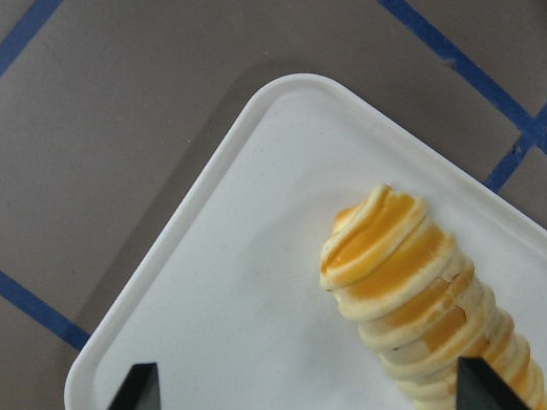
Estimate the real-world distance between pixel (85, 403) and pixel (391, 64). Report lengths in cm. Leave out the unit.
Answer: 24
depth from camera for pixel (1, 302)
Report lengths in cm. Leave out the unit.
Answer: 24
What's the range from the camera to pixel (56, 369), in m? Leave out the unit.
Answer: 0.25
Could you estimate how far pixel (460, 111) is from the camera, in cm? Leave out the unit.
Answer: 26
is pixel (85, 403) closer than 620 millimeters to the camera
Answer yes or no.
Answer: Yes
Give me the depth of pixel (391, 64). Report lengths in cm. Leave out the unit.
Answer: 26
